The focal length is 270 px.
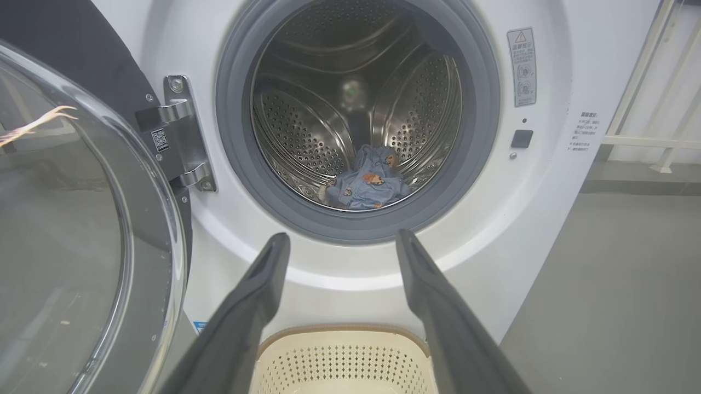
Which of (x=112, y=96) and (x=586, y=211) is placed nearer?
(x=112, y=96)

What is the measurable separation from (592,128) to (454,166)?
6.23 inches

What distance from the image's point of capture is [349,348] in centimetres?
46.1

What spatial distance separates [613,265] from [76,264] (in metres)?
1.160

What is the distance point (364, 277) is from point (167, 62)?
1.241 ft

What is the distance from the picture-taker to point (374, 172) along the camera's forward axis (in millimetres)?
531

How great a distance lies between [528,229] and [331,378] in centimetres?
42.5

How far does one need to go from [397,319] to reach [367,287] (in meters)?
0.095

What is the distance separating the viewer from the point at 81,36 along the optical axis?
0.583 ft

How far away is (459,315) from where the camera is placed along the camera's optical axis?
0.063 m

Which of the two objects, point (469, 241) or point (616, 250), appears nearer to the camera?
point (469, 241)

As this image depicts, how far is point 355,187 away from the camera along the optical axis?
1.658ft

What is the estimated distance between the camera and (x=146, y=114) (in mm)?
241

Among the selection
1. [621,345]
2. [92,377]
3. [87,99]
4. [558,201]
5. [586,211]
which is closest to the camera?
[87,99]

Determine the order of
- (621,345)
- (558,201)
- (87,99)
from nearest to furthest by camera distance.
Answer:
(87,99), (558,201), (621,345)

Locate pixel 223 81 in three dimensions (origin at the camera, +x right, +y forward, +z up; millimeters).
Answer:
(-133, 283, 115)

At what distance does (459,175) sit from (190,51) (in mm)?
340

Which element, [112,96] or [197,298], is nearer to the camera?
[112,96]

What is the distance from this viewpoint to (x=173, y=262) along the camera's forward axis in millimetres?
196

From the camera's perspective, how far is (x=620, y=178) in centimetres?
111.1

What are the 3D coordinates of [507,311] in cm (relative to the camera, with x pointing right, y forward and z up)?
(27.4, 45.0, -21.1)

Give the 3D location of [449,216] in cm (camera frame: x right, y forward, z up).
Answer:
(14.3, 37.8, -3.9)

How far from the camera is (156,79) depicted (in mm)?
277
